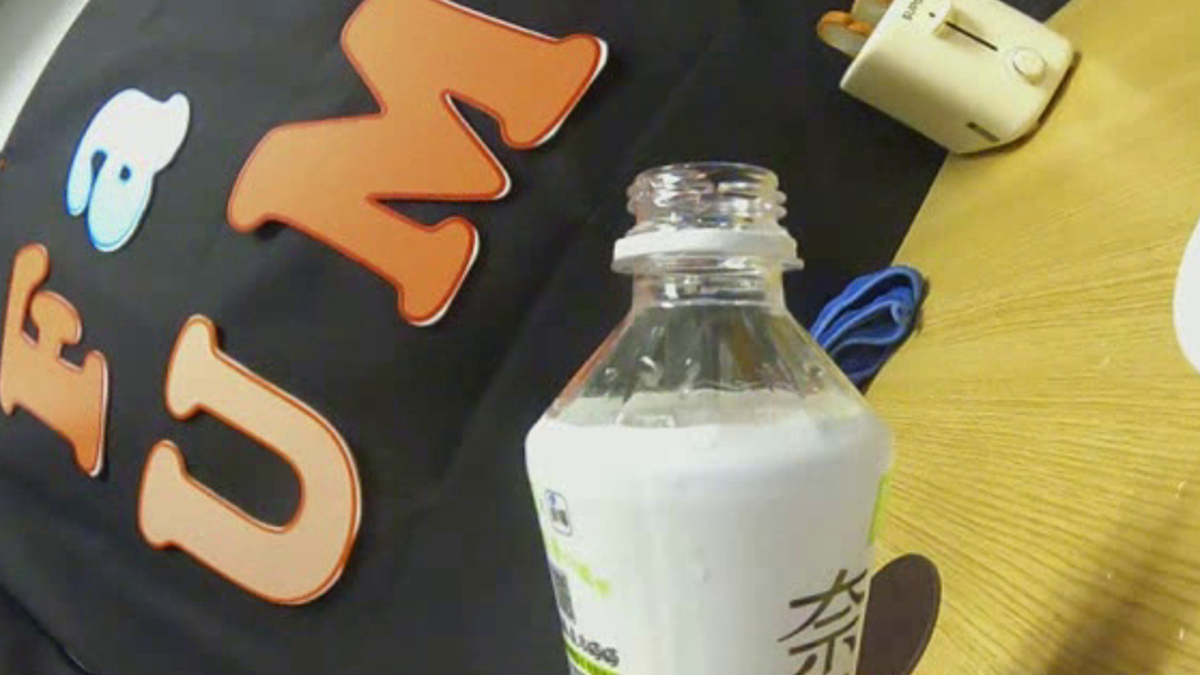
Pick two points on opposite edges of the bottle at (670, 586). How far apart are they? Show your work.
Physical size ≈ 4.8 cm
Endpoints: (558, 605), (870, 554)
Size in the image = √((870 − 558)² + (605 − 554)²) = 316 px
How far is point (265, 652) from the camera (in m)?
0.655
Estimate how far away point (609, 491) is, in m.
0.089
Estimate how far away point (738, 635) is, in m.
0.091
